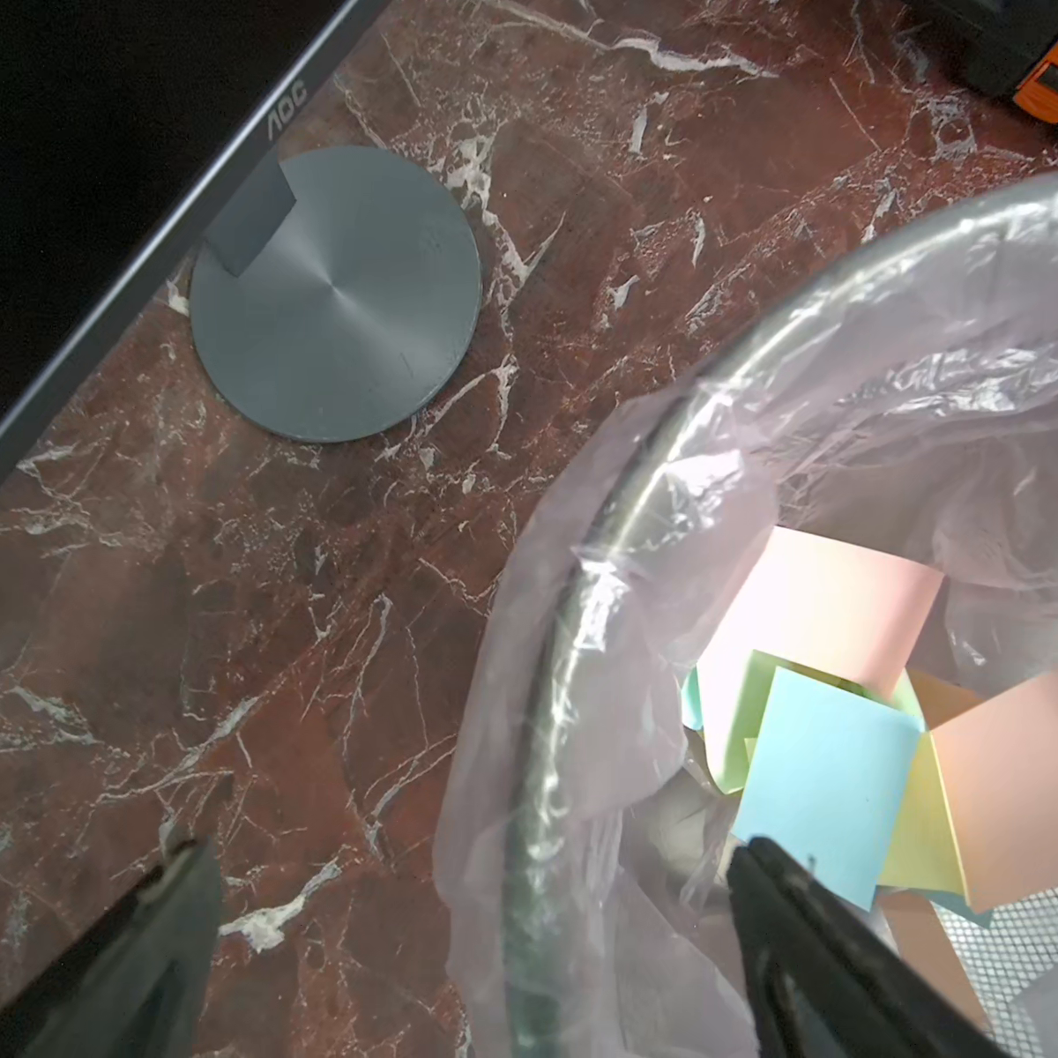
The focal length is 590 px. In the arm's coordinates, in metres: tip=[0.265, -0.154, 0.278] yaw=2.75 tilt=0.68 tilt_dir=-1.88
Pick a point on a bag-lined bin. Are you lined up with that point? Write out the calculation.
Bag-lined bin: pixel (545, 732)
Spot straight below the gripper: (473, 860)
Offset right in the picture ≈ 0.012 m
Offset up in the picture ≈ 0.019 m
Picture right, in the arm's axes = (cos(yaw), sin(yaw)) = (cos(2.75), sin(2.75)) = (-0.924, 0.382)
Picture up, in the arm's axes = (-sin(yaw), cos(yaw)) = (-0.382, -0.924)
Move = offset right × picture right + offset up × picture up = 0.012 × (-0.924, 0.382) + 0.019 × (-0.382, -0.924) = (-0.018, -0.013) m
Target = tip + move = (0.265, -0.154) + (-0.018, -0.013) = (0.247, -0.167) m
Distance to move = √((-0.018)² + (-0.013)²) = 0.022 m
Lined up (within 0.02 m)? 0.022 ≥ 0.02, so no
